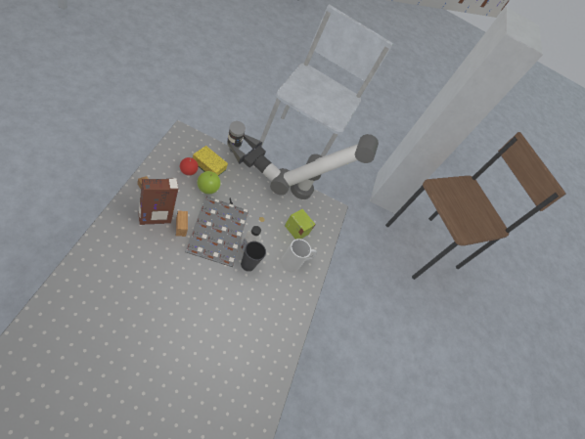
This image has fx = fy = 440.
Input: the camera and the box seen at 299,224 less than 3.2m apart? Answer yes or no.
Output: Yes.
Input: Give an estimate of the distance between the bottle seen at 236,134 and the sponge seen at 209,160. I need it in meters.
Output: 0.14m.
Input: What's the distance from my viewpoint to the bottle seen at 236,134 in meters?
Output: 1.50m.
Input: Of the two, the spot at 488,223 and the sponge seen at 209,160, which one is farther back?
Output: The spot at 488,223.
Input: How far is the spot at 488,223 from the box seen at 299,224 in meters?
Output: 1.47m.
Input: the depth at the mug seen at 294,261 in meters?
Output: 1.40m.
